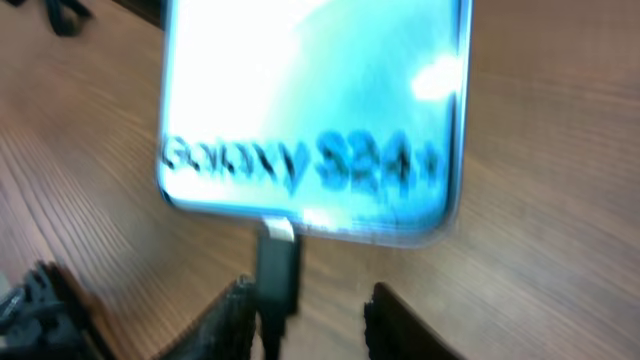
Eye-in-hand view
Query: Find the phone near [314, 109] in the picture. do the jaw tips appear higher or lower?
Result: lower
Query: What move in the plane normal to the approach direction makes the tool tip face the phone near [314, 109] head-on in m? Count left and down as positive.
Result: (0.00, -0.06)
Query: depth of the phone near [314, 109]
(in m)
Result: 0.07
